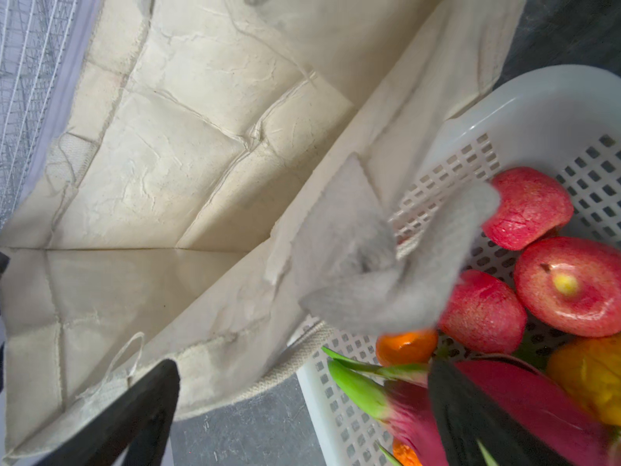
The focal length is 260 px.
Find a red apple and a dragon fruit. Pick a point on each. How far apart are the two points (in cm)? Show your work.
Red apple: at (577, 282), depth ≈ 16.4 cm
Dragon fruit: at (526, 393), depth ≈ 14.9 cm
Offset across the image ≈ 7.2 cm
Depth offset = 16.4 - 14.9 = 1.5 cm
Total distance = √(offset across the image² + depth offset²) = √(7.2² + 1.5²) = 7.4 cm
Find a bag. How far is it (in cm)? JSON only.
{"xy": [220, 93], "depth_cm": 20.9}
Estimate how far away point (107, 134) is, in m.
0.211
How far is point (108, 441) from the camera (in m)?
0.061
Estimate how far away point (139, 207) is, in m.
0.252
